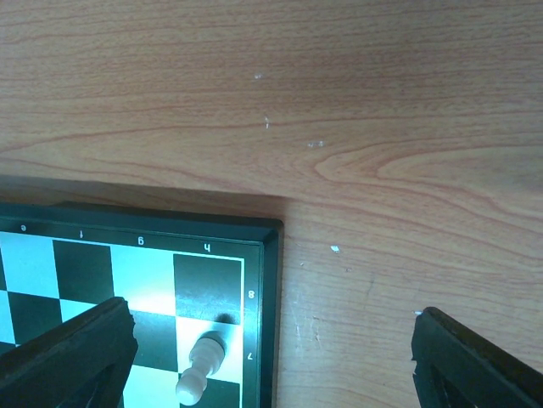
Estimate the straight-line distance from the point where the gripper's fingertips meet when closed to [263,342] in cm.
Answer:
6.2

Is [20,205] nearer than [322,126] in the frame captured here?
No

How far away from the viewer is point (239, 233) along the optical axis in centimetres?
14.2

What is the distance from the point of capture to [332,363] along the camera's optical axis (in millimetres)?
165

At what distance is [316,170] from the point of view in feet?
0.476

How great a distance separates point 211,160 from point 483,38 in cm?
11.8

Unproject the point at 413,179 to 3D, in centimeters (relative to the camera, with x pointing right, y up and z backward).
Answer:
(5.9, 1.0, -13.8)

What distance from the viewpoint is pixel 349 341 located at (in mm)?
160

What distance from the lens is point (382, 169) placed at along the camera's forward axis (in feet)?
0.458

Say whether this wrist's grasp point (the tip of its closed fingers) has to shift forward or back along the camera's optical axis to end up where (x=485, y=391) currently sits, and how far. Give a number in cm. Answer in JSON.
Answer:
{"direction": "back", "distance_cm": 3.4}

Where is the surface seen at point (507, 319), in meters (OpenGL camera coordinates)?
(0.103, -0.050, -0.144)

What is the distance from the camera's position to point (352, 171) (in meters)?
0.142

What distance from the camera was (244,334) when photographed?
15.1 cm

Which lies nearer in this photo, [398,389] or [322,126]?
[322,126]

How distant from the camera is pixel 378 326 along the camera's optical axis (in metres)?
0.156

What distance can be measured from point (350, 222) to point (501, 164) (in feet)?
0.208

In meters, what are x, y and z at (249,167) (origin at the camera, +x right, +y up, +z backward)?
(-0.010, 0.016, -0.150)

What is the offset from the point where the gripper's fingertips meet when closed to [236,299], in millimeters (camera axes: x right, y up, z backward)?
(-17, -9, -52)

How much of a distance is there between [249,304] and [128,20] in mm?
137

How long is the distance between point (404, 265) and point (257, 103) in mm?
96

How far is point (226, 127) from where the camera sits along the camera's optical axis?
0.486 feet

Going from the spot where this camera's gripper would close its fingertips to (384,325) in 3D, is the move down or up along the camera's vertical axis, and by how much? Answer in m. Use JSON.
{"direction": "down", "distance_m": 0.023}

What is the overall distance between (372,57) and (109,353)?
0.133m

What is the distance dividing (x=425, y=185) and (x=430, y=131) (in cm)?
2.2
